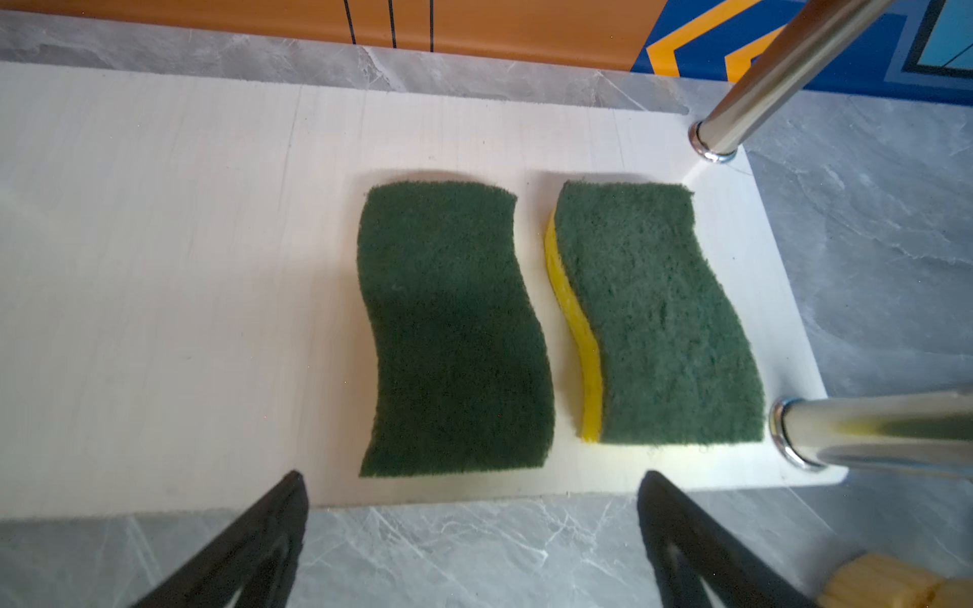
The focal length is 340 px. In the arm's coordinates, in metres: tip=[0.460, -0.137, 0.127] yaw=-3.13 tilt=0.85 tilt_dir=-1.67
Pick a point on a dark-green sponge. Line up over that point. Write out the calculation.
Dark-green sponge: at (464, 414)
Spot straight below the gripper: (457, 479)
Gap right in the image ≈ -0.001 m
Gap up in the image ≈ 0.021 m
Image right, in the arm's axes = (cos(yaw), sin(yaw)) = (cos(-3.13), sin(-3.13)) = (-1.000, -0.012)
Image up, in the arm's axes = (-sin(yaw), cos(yaw)) = (0.012, -1.000)
Move = gap right × image right + gap up × image up = -0.001 × (-1.000, -0.012) + 0.021 × (0.012, -1.000) = (0.001, -0.021) m
New position = tip + move = (0.460, -0.137) + (0.001, -0.021) = (0.461, -0.158) m
Length of the move = √(0.001² + (-0.021)²) = 0.021 m
Lined up already (within 0.02 m)? 0.021 ≥ 0.02, so no
